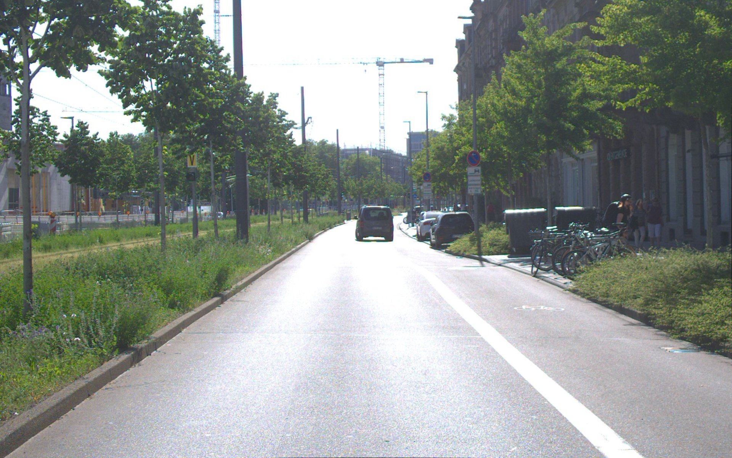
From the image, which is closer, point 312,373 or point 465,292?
point 312,373

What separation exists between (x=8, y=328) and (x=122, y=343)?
5.15 feet

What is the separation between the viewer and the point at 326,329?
664 inches

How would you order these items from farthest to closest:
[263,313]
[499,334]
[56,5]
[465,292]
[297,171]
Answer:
[297,171] > [465,292] > [263,313] > [499,334] > [56,5]

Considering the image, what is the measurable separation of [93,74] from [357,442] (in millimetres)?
6479

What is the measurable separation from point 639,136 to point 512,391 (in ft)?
134

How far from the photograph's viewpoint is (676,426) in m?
9.65

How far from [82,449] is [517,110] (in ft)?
121

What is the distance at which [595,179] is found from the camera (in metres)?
64.5

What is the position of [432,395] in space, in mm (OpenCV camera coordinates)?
(589, 1445, 11106)

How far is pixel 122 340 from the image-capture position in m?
13.6

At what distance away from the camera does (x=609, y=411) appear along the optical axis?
1033cm

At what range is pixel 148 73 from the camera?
76.6ft

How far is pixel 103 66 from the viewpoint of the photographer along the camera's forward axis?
13.7 metres

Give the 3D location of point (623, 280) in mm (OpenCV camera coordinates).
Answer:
(4419, 946, 22246)

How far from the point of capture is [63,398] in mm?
9944

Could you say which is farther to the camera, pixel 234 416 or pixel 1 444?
pixel 234 416

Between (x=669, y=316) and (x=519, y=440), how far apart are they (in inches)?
346

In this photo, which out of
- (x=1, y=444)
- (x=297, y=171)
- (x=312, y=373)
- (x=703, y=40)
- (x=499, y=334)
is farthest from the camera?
(x=297, y=171)

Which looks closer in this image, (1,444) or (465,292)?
(1,444)

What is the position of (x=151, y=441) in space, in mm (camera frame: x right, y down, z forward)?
(-1417, 1441, 8717)

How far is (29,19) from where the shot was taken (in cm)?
1368

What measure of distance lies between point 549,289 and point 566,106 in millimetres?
17450
